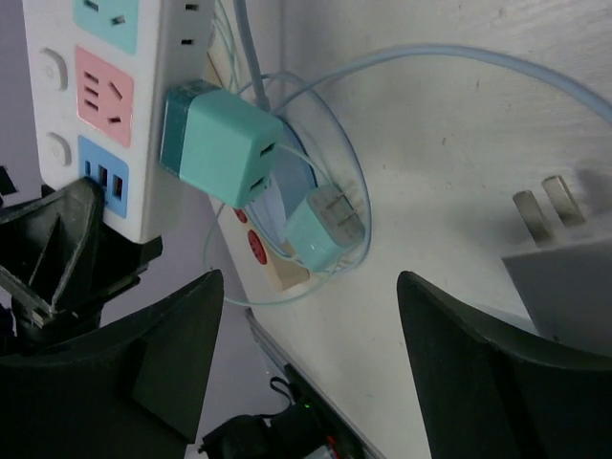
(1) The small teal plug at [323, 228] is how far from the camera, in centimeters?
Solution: Close to 22.2 cm.
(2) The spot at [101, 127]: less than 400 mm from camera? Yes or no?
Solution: yes
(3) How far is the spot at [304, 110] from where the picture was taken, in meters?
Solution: 0.242 m or so.
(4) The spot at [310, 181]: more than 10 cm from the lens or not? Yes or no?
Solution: yes
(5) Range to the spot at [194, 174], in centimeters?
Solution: Looks like 16.1 cm.
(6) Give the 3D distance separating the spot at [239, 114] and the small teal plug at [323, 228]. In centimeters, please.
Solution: Just about 9.4 cm.
